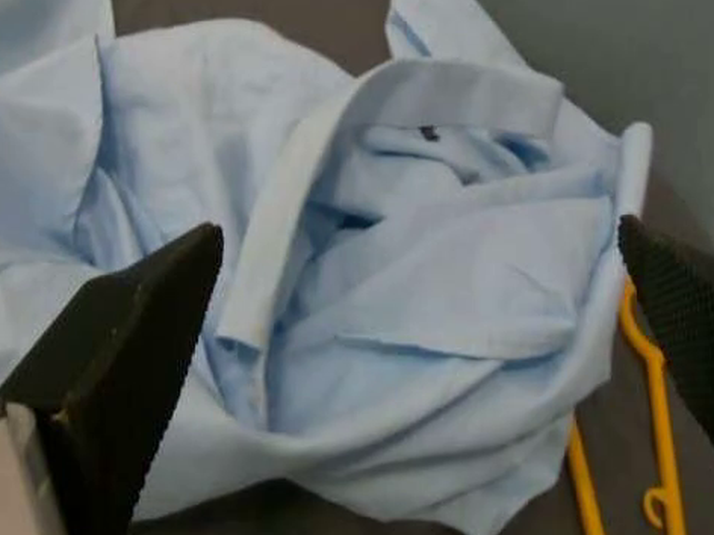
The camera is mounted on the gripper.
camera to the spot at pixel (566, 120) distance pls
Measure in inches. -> 15.2 inches
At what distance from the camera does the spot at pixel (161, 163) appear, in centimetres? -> 29.0 centimetres
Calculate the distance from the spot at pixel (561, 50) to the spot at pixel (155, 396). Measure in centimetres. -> 52.0 centimetres
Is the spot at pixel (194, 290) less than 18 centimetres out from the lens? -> yes
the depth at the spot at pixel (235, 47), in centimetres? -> 31.7 centimetres
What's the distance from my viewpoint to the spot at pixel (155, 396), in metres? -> 0.091 metres
